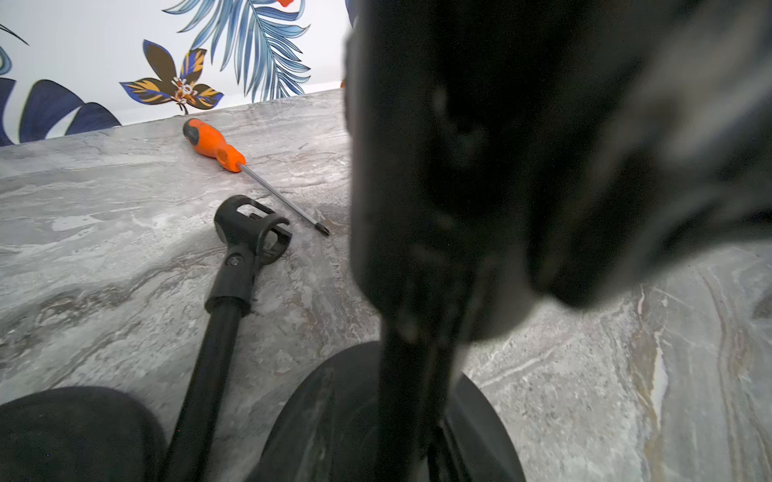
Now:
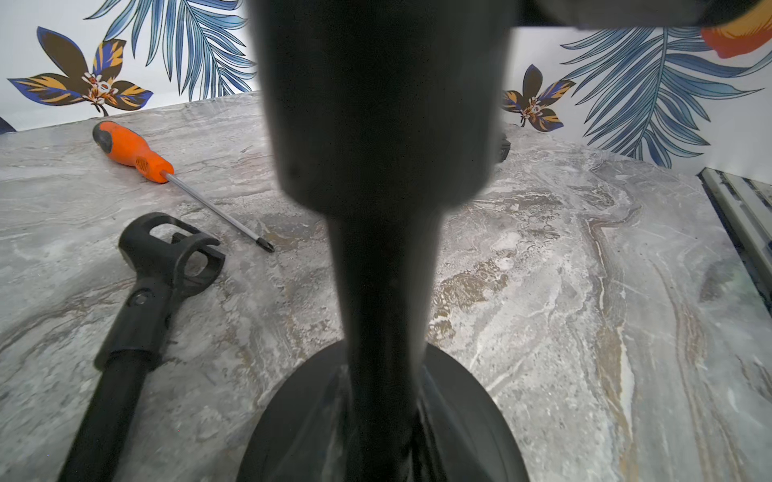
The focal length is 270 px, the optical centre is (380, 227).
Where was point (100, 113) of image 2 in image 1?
[182, 112]
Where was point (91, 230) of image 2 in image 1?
[185, 207]
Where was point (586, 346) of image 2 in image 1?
[620, 344]
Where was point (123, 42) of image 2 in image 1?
[204, 51]
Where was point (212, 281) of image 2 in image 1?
[281, 255]
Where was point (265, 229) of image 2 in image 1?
[321, 216]
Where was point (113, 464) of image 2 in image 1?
[221, 378]
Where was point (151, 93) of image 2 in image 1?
[222, 95]
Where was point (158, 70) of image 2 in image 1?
[229, 74]
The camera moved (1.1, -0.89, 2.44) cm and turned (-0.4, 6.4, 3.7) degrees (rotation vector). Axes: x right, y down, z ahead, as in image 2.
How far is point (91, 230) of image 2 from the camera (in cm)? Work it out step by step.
In image 1: (185, 207)
Lens distortion: small
Without the rotation = (185, 207) rotated by (0.4, -6.4, -3.7) degrees = (134, 218)
Parallax in x = 134 − 91 = 43 px
Pixels from centre = 134 − 380 = -246 px
Depth = (focal length × move right − pixels from centre × move ahead) ÷ parallax = (270 × 1.1 − (-246) × 2.44) ÷ 43 = (297 − (-600.24)) ÷ 43 = 897.24 ÷ 43 = 20.9 cm
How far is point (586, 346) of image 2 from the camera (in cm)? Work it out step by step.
In image 1: (620, 344)
Lens distortion: small
Without the rotation = (620, 344) rotated by (0.4, -6.4, -3.7) degrees = (576, 318)
Parallax in y = 318 − 346 = -28 px
Pixels from centre = 318 − 227 = 91 px
Depth = (focal length × move down − pixels from centre × move ahead) ÷ parallax = (270 × (-0.89) − 91 × 2.44) ÷ (-28) = (-240.3 − 222.04) ÷ (-28) = -462.34 ÷ (-28) = 16.5 cm
